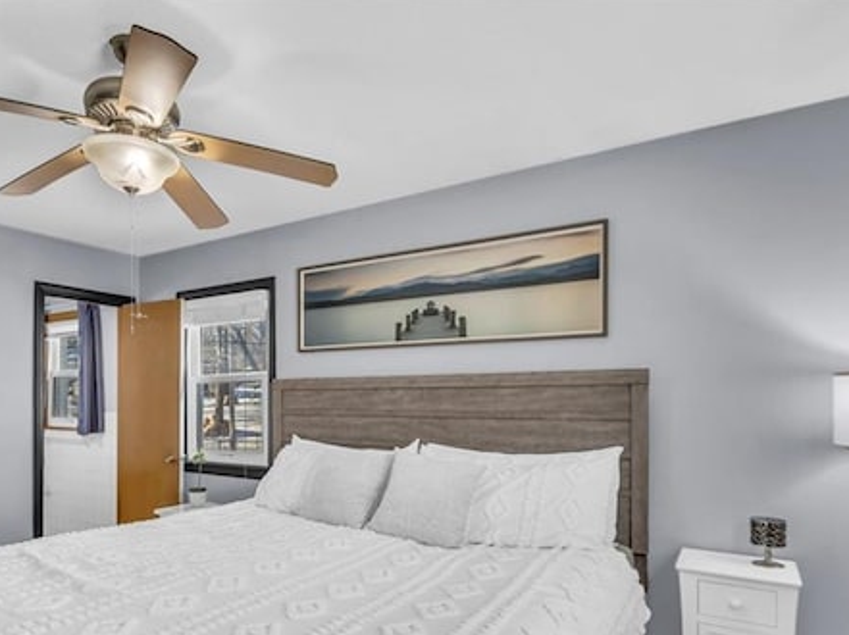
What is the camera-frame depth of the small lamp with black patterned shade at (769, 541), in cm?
225.6
